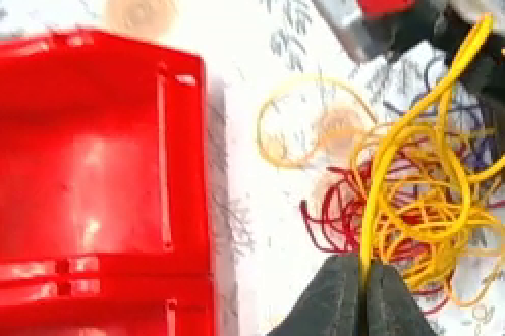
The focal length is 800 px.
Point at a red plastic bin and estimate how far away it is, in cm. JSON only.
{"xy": [9, 163], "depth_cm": 45.9}
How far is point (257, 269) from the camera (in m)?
0.44
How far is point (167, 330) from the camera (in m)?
0.39
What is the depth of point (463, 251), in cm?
42.2
